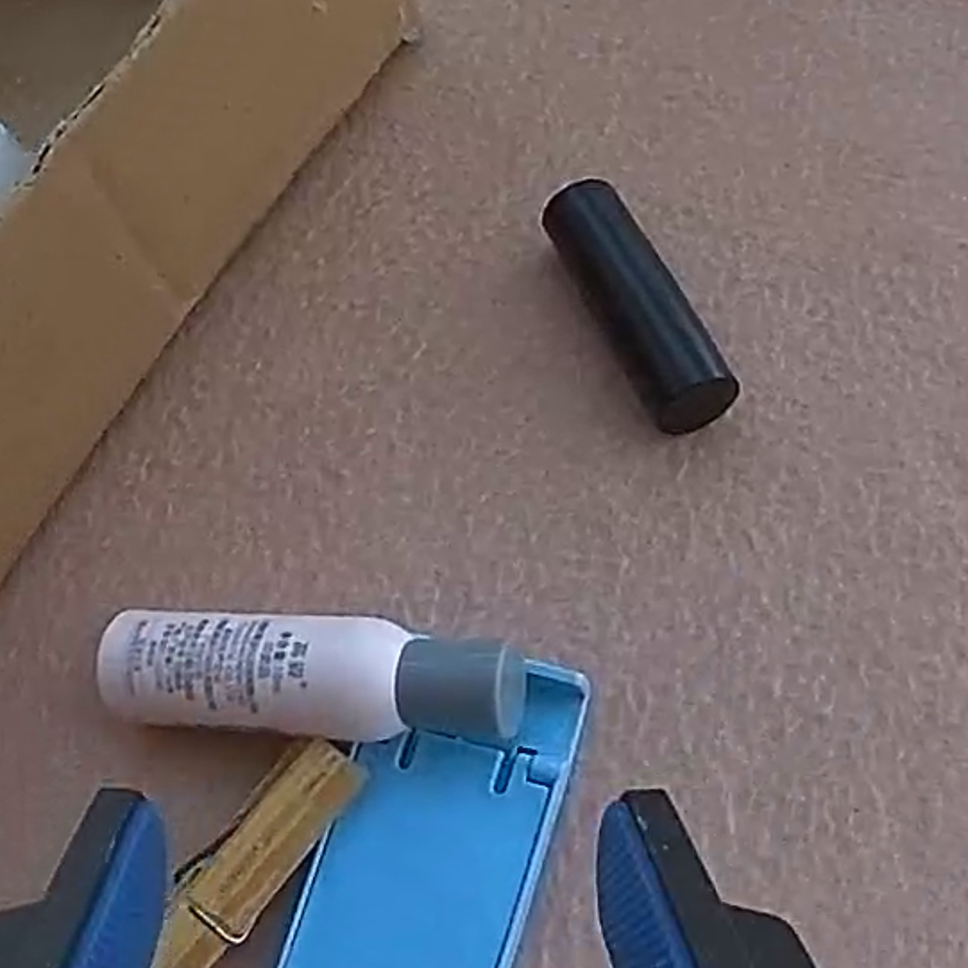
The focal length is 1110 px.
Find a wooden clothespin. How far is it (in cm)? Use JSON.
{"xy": [217, 899], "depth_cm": 17.0}
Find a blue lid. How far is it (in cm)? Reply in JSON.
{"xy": [426, 874], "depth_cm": 17.2}
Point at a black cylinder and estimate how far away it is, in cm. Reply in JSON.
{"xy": [636, 301], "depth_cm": 19.3}
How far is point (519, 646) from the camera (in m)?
0.187
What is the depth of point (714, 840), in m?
0.166
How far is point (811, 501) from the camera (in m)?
0.184
